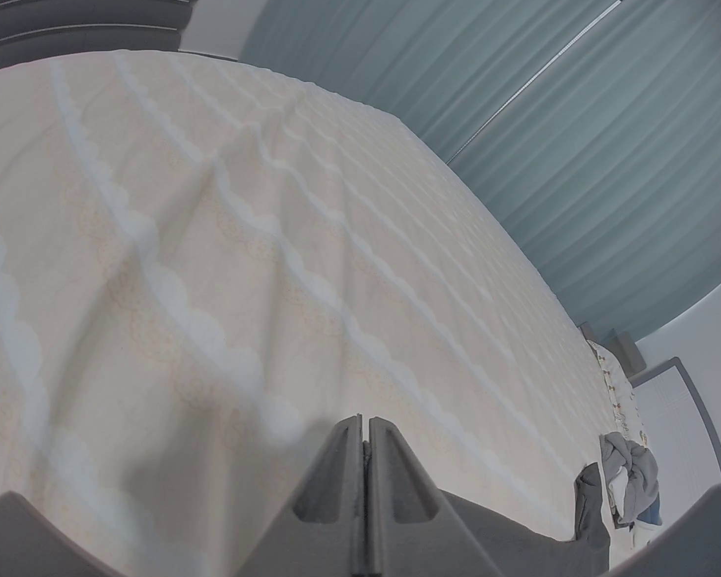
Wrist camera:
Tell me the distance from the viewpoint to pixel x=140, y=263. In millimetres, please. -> 100
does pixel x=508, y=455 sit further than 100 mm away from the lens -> Yes
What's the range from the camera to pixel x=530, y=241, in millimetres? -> 1262
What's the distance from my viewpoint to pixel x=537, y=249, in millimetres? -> 1265
